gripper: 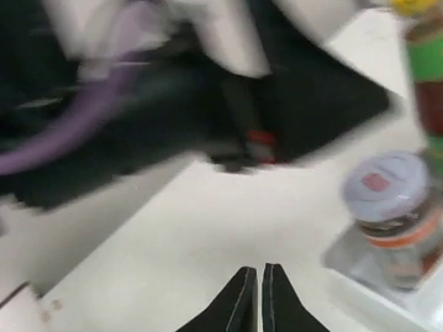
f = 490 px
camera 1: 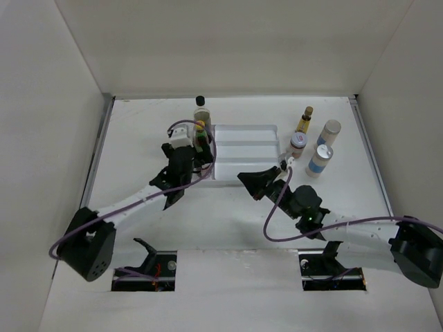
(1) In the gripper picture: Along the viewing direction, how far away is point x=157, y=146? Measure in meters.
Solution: 0.264 m.
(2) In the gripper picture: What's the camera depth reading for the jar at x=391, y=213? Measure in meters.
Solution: 0.311 m.
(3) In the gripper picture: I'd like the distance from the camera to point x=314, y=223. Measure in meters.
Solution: 0.487 m.
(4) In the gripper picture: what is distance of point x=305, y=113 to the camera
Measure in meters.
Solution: 0.250 m.
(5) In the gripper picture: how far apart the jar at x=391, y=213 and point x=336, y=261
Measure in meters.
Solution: 0.095 m.
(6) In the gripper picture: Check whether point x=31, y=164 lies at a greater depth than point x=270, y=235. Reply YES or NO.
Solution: NO.
